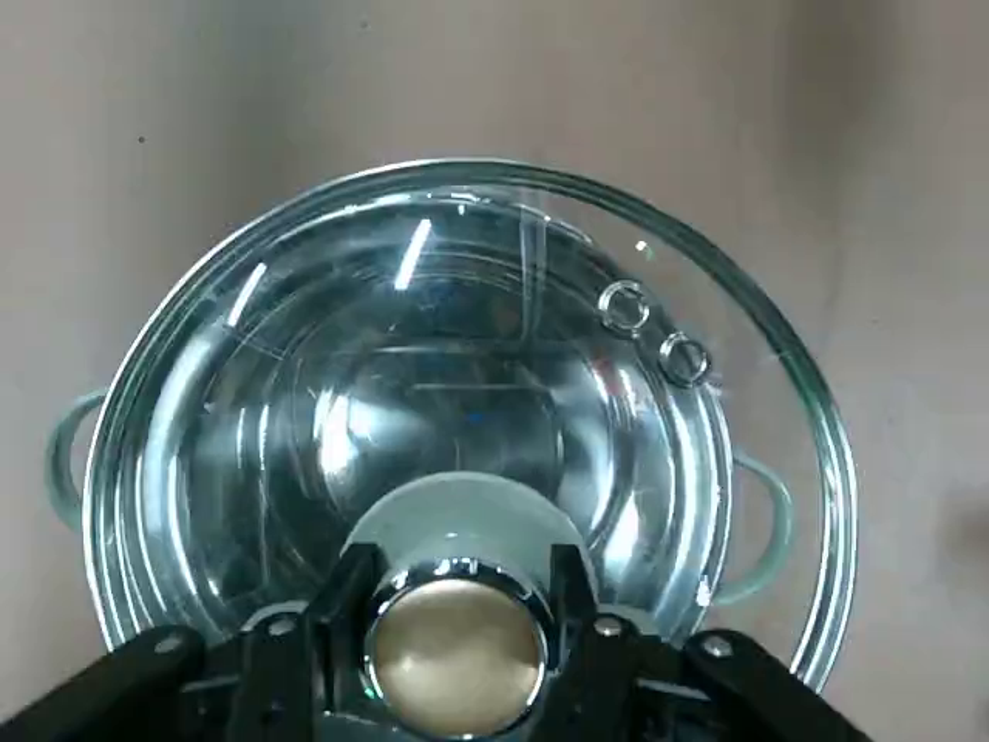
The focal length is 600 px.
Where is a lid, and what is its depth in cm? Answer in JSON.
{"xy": [502, 320], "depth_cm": 22.1}
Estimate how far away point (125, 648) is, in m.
0.100
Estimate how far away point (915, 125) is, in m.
0.366
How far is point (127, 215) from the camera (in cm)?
33.9
